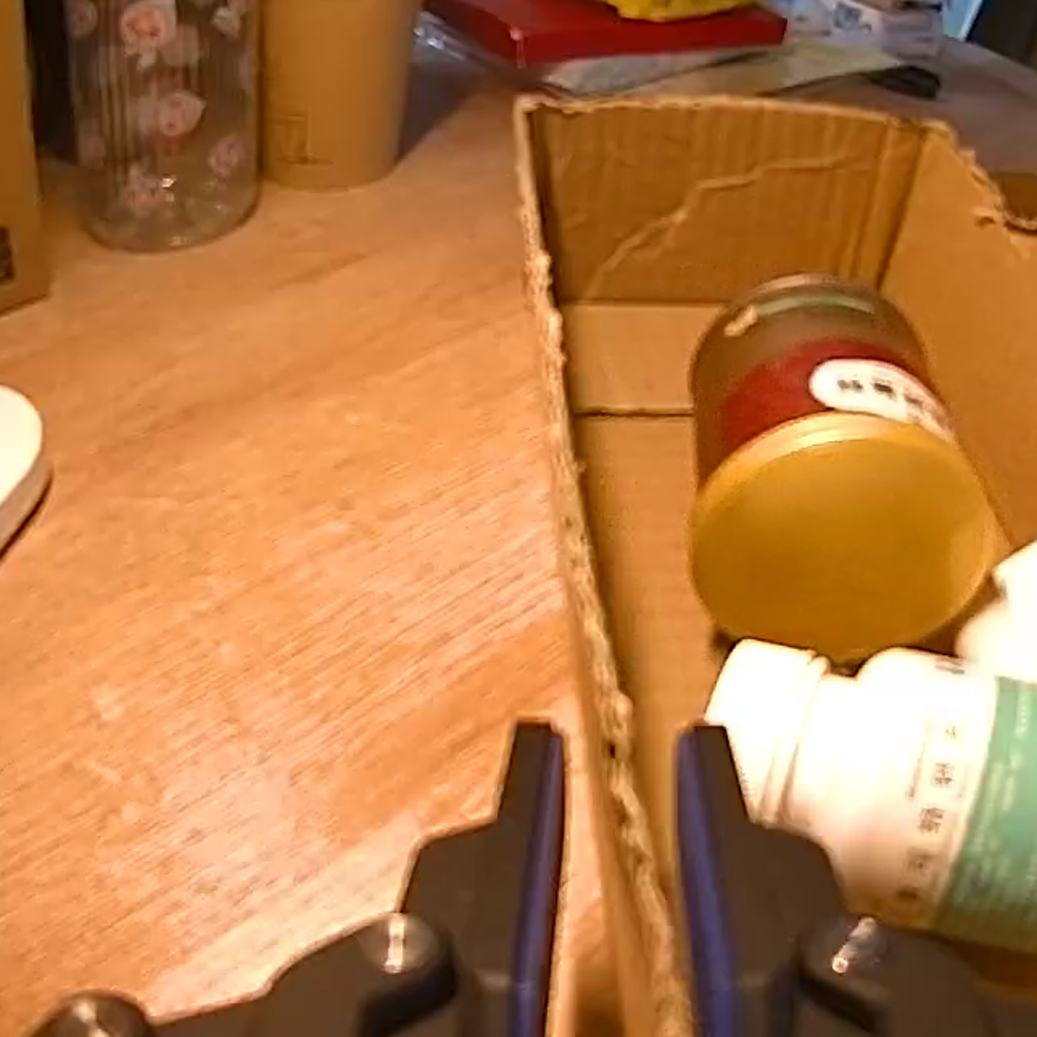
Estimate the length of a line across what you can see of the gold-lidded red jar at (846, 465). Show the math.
Real size ≈ 4.8 cm
Edges: (690, 526), (952, 425)
Size in the image = √((952 - 690)² + (526 - 425)²) = 281 px
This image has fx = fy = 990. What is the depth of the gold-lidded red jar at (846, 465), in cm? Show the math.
Depth = focal length · real size / size in the image = 990 · 4.8 / 281 = 16.9 cm
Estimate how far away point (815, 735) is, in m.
0.136
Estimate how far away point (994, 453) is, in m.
0.236
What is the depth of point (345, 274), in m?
0.297
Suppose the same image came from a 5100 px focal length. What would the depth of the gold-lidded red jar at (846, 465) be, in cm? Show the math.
Depth = focal length · real size / size in the image = 5100 · 4.8 / 281 = 87.1 cm
